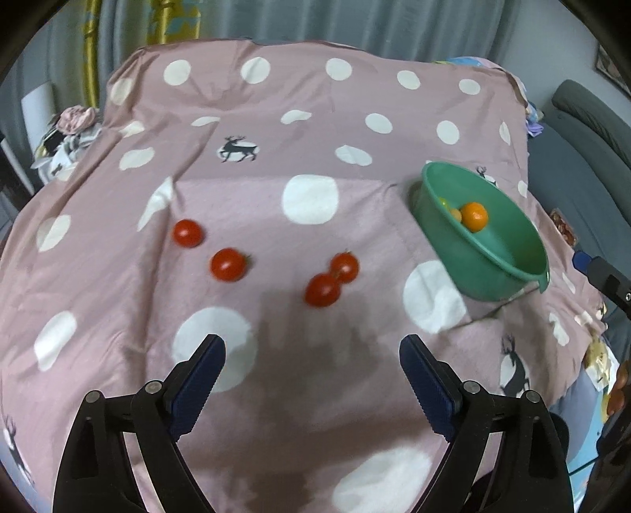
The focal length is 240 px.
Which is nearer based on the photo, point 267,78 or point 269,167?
point 269,167

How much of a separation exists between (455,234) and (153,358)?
0.911ft

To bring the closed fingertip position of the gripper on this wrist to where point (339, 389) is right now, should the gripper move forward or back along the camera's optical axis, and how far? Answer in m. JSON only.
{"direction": "forward", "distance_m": 0.033}

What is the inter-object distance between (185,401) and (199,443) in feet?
0.319

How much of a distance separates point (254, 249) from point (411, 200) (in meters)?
0.215

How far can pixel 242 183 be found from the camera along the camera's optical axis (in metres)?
0.254

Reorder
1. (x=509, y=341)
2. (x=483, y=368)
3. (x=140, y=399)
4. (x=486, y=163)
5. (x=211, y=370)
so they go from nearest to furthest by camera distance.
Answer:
(x=140, y=399) < (x=211, y=370) < (x=483, y=368) < (x=509, y=341) < (x=486, y=163)

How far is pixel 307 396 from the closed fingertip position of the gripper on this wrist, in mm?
63

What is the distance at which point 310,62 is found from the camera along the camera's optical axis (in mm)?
422

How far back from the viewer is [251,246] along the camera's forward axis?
236 mm

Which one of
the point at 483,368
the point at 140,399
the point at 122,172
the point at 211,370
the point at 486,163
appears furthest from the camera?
the point at 486,163

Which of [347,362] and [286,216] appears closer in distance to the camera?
[347,362]

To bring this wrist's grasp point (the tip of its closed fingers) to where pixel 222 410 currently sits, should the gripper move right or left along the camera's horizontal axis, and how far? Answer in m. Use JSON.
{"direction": "left", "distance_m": 0.063}

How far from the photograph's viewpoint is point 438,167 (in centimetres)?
28.0

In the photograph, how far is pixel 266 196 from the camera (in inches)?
10.30

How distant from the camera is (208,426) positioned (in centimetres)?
13.1

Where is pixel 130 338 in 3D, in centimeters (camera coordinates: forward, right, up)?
(13.1, -12.9, -4.9)

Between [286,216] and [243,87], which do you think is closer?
[286,216]

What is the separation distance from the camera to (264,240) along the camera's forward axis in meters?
0.244

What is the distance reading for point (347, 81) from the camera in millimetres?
459

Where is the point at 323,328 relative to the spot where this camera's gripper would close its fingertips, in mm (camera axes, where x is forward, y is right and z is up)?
(64, 8, -13)

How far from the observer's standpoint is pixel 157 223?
0.647ft

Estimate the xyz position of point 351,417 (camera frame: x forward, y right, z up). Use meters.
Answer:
(0.150, 0.028, -0.107)

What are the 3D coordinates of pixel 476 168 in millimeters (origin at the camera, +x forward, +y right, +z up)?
(493, 427, 266)

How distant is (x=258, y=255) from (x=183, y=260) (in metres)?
0.075

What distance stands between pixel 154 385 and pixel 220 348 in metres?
0.040

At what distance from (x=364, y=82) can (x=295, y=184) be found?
0.445m
